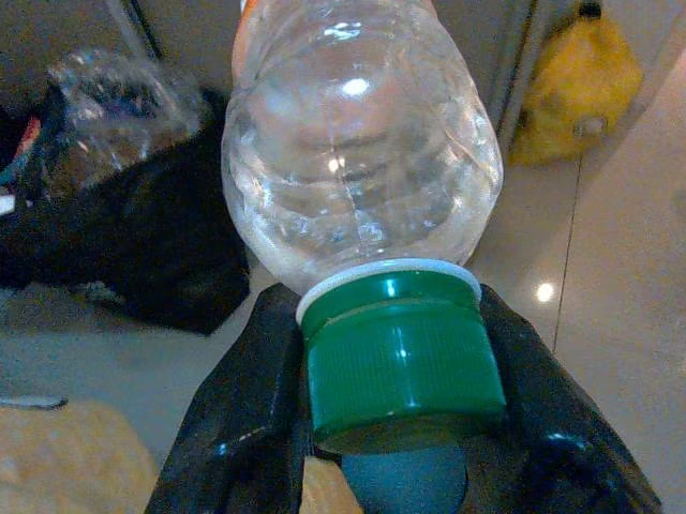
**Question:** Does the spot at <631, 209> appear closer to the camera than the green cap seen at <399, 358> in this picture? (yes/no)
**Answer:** No

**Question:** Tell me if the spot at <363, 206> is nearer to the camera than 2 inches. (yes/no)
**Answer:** No

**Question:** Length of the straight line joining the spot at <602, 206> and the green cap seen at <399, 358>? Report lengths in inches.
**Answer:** 41 inches

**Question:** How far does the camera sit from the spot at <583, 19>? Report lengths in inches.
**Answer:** 33 inches

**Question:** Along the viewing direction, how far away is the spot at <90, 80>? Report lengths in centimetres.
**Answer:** 65 centimetres

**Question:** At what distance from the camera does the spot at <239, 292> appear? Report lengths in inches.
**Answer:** 33 inches

